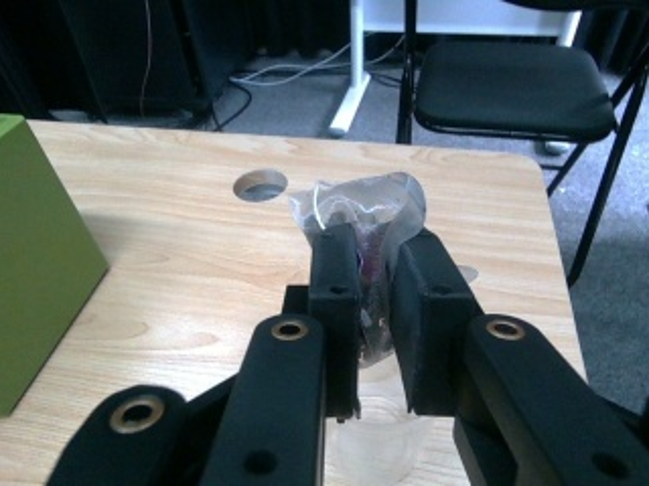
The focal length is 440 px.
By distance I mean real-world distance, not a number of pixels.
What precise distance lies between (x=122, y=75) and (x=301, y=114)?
2.154ft

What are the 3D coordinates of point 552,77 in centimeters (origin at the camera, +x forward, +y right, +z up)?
(89.7, 47.0, 34.0)

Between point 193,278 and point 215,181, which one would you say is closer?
point 193,278

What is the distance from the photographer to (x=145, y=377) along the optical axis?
27.0 cm

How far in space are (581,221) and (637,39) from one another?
100.2 cm

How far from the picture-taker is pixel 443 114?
2.729 ft

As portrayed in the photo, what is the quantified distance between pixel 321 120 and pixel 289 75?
458 mm

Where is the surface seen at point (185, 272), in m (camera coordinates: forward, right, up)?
(0.333, -0.105, -0.022)

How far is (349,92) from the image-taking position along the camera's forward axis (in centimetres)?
178.3

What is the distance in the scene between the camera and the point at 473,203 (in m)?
0.370

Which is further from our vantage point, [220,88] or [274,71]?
[274,71]

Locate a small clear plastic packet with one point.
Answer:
(359,215)

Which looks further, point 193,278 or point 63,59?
point 63,59

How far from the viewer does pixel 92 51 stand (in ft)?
4.281

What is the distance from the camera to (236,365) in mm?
273

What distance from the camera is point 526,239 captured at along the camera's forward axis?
335 millimetres

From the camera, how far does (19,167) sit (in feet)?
0.825

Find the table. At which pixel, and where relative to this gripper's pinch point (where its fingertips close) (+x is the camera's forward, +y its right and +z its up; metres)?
[205, 266], offset (0.224, -0.100, -0.011)

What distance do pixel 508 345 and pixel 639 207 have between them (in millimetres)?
1464
